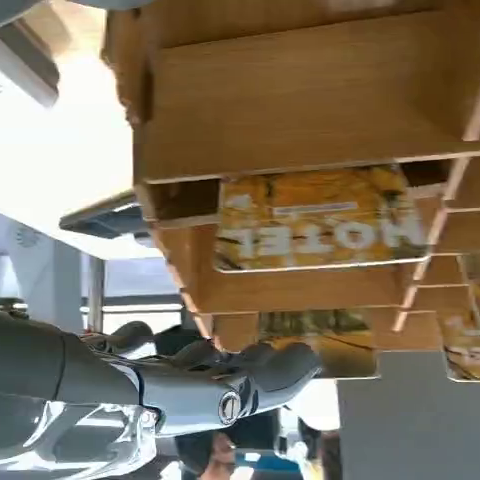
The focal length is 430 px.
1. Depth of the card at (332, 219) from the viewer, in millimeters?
It's 121mm away.
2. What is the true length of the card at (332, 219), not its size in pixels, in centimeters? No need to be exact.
Somewhere around 5cm.
